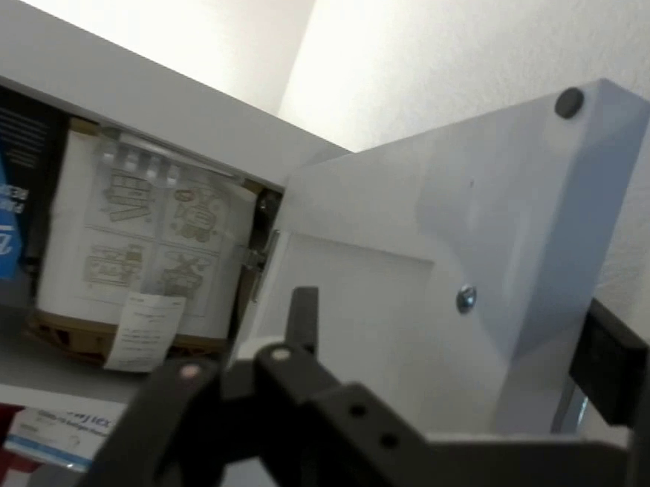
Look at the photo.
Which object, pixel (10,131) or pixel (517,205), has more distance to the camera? pixel (10,131)
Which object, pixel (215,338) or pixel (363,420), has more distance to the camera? pixel (215,338)
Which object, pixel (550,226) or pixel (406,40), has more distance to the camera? pixel (406,40)
